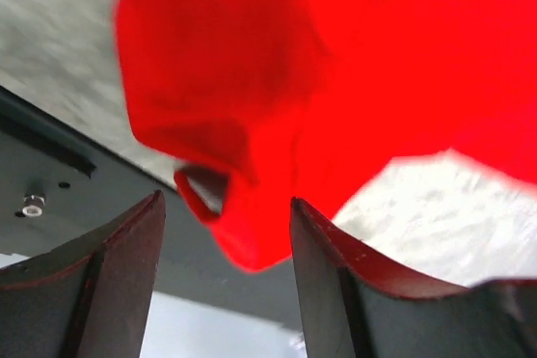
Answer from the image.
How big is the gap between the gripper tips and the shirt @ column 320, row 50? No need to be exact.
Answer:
3 inches from the fingertips.
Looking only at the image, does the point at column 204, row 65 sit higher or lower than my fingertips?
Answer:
In the image, the point at column 204, row 65 appears higher than the fingertips.
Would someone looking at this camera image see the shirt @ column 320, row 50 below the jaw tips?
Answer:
No.
